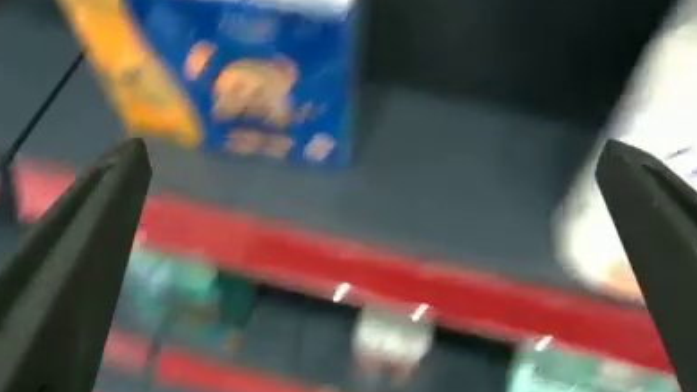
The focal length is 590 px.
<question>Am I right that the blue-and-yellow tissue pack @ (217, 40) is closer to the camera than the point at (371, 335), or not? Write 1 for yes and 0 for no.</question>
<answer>1</answer>
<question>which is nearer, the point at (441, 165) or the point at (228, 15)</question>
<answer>the point at (228, 15)</answer>
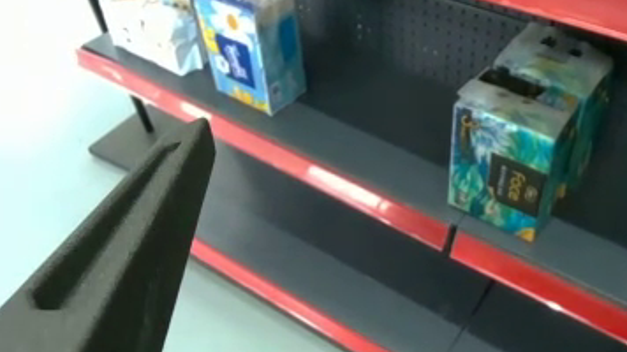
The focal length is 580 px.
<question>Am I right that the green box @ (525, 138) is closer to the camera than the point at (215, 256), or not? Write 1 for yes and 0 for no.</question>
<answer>1</answer>
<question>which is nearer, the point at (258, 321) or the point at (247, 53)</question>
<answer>the point at (247, 53)</answer>
